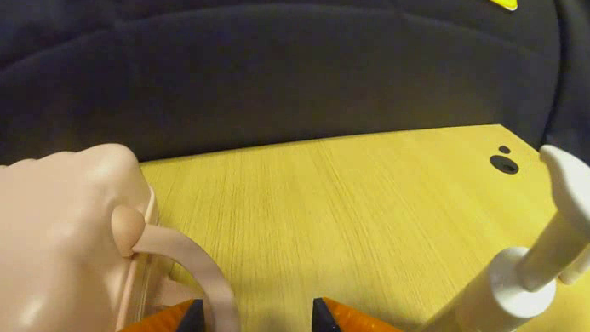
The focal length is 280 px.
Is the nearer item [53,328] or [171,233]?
[53,328]

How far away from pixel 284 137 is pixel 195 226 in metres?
0.195

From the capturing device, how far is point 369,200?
308mm

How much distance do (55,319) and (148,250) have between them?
0.078 metres

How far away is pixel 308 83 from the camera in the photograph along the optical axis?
336 millimetres

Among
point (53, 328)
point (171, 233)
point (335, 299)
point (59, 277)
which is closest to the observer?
point (53, 328)

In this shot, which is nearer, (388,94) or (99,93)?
(99,93)

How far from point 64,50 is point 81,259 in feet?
0.959

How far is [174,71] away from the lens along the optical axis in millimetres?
282

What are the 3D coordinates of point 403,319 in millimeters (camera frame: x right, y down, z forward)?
(97, 142, 182)

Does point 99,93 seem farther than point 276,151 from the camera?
No

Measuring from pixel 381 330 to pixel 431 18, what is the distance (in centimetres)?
39.7

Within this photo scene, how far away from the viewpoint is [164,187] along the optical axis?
0.333 meters

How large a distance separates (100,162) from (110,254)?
0.268 feet

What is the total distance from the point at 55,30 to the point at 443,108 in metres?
0.578

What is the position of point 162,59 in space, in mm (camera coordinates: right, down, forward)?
(-147, -144, 265)

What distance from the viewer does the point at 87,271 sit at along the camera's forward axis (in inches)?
3.99

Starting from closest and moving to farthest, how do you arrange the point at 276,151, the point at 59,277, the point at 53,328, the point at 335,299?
the point at 53,328 → the point at 59,277 → the point at 335,299 → the point at 276,151

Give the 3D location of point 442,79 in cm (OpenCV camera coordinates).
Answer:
(23.6, -15.5, 36.5)

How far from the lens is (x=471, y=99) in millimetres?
406

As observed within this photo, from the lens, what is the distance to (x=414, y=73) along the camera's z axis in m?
0.350

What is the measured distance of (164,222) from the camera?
11.00 inches

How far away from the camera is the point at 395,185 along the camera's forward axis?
33.0 cm
